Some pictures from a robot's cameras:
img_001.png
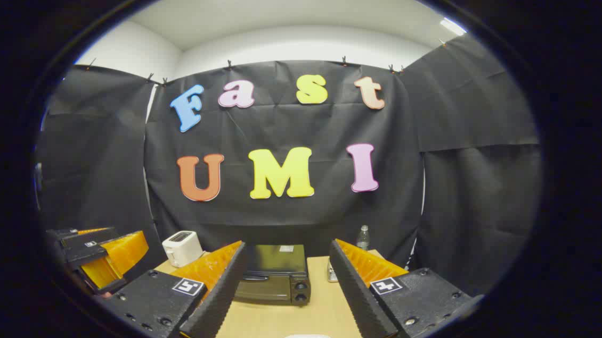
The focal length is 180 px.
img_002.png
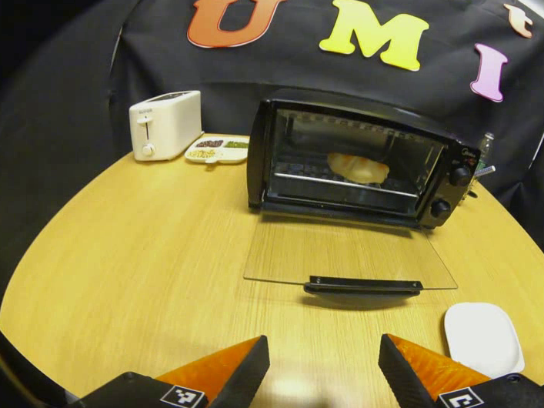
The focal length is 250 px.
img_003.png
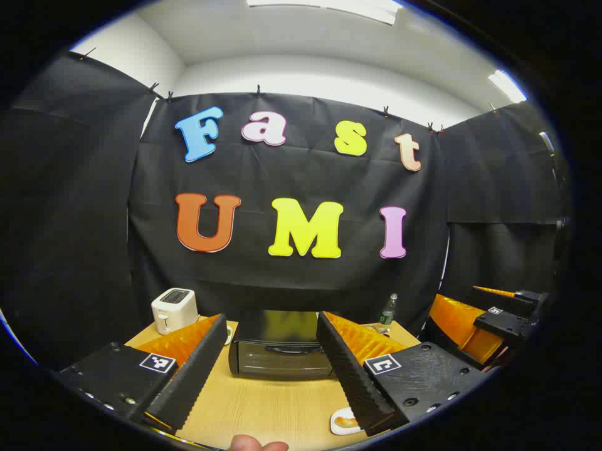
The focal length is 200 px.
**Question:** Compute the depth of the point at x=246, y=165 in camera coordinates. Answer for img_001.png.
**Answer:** approximately 35.7 inches

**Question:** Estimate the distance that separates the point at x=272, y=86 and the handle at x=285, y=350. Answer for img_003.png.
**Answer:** approximately 52.1 inches

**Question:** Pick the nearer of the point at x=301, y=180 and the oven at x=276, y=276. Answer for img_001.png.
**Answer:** the oven at x=276, y=276

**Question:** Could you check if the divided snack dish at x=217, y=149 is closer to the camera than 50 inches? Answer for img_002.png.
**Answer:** yes

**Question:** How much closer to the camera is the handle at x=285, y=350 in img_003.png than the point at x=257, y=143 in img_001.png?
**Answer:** 21.9 inches

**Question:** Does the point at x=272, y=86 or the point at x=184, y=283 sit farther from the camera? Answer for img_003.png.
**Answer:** the point at x=272, y=86

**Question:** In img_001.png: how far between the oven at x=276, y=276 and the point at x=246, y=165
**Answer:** approximately 26.6 inches

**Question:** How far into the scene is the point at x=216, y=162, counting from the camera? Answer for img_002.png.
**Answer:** approximately 20.7 inches

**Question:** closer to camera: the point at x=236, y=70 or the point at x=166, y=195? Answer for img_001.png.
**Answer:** the point at x=166, y=195

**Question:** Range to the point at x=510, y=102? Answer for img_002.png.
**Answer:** approximately 19.9 inches

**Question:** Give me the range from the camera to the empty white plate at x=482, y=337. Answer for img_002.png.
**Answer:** approximately 6.7 inches

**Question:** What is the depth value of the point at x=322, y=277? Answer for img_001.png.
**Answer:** approximately 22.8 inches

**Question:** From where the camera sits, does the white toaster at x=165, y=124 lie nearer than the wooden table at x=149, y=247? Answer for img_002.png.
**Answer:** no

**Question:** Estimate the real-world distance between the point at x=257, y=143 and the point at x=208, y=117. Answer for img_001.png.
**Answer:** approximately 14.4 inches

